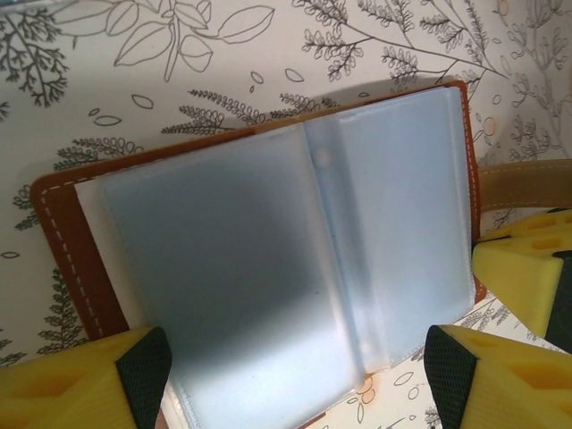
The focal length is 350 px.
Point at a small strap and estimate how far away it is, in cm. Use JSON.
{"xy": [533, 183], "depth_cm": 15.1}
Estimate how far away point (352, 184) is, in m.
0.116
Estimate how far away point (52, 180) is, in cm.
8.2
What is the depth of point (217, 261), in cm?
9.6
